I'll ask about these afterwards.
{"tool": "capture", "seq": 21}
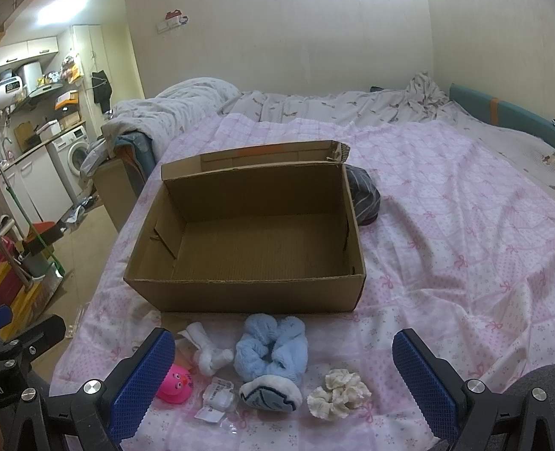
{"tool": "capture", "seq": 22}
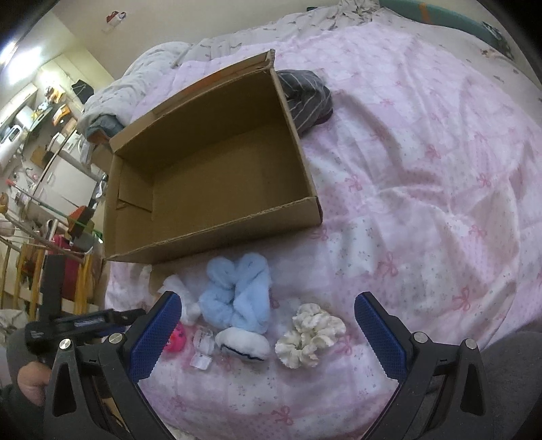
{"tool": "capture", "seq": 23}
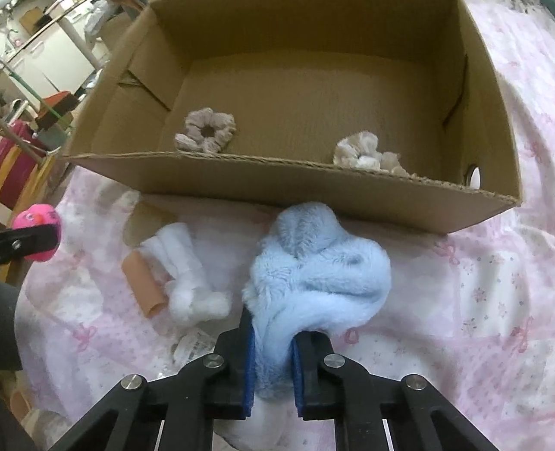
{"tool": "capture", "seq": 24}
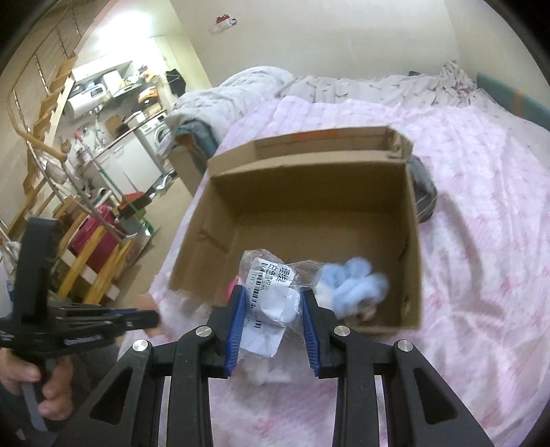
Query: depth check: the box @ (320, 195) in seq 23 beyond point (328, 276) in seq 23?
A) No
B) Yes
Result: B
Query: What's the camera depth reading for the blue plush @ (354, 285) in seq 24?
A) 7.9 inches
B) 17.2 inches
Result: A
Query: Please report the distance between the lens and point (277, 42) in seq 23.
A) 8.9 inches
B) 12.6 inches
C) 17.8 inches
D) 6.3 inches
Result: A
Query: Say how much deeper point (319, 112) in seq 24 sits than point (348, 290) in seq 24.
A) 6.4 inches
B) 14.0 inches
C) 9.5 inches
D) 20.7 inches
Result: D
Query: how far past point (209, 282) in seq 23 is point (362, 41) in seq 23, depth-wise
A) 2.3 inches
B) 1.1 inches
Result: B
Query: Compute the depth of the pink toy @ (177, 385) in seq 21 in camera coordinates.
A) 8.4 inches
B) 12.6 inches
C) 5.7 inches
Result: A
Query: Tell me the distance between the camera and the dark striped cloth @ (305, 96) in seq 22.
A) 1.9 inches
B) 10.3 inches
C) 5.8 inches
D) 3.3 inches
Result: B
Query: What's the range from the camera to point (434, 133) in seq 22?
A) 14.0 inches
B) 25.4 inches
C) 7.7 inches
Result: C
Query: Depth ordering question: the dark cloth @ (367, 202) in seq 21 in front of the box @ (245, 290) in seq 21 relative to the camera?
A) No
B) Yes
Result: A
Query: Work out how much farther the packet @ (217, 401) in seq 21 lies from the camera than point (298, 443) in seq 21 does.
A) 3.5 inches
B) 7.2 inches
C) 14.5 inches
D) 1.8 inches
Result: D
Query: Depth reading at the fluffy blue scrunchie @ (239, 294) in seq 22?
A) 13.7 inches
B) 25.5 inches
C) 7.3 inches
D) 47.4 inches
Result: C
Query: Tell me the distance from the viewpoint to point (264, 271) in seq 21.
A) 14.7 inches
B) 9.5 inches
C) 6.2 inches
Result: A
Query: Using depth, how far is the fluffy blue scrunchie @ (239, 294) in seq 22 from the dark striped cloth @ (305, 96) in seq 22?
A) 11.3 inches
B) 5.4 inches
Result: A
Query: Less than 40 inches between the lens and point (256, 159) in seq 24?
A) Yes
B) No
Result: A
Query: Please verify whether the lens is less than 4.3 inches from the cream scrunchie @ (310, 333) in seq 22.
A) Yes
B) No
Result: B
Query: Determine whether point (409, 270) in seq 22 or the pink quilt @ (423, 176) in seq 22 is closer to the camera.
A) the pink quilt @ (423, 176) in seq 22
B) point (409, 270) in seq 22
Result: B
